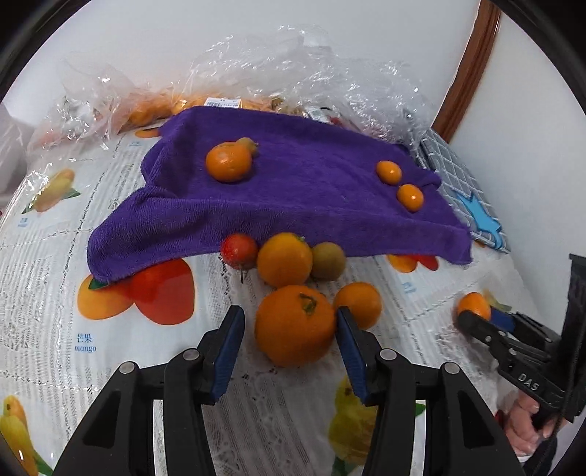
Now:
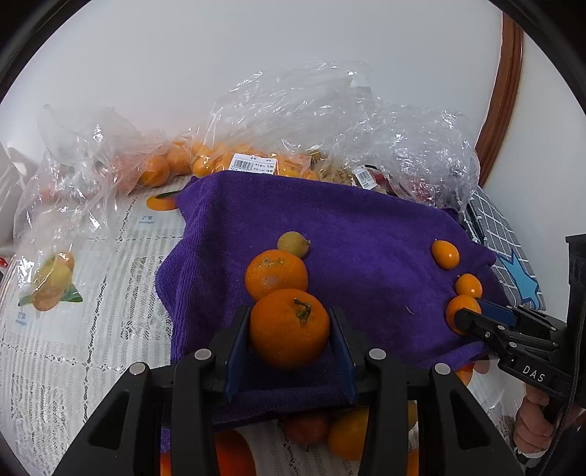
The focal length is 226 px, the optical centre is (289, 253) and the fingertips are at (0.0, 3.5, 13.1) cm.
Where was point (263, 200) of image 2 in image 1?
[226, 124]
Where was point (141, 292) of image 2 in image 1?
[128, 182]
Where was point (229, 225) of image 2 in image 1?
[198, 139]
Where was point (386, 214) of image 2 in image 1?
[334, 141]
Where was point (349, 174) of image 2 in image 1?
[302, 110]
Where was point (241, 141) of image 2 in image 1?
[213, 89]
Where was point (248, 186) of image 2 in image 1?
[215, 115]
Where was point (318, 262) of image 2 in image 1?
[265, 162]
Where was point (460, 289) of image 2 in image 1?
[400, 196]
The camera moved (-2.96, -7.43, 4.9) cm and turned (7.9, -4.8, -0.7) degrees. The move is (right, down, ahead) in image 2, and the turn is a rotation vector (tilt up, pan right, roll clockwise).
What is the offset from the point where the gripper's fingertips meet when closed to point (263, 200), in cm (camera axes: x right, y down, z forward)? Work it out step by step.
Same point in image 1: (226, 124)
Lens distortion: too large to triangulate
Depth ≈ 22.1 cm
Right of the camera ≈ -2.6 cm
Down from the camera ≈ -5.4 cm
From the fingertips = (right, down, depth) − fingertips = (-2.6, -5.4, 22.1) − (0.0, 3.5, 13.1) = (-2.6, -8.9, 9.0) cm
If I closed now, would that point be between the fingertips? no
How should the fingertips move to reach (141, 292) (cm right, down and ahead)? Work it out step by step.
Same point in image 1: (128, 182)
Lens distortion: too large to triangulate
Depth ≈ 13.9 cm
Right of the camera ≈ -10.9 cm
Down from the camera ≈ 2.9 cm
From the fingertips = (right, down, depth) − fingertips = (-10.9, 2.9, 13.9) − (0.0, 3.5, 13.1) = (-10.9, -0.6, 0.8) cm
If I closed now, would that point be between the fingertips? no
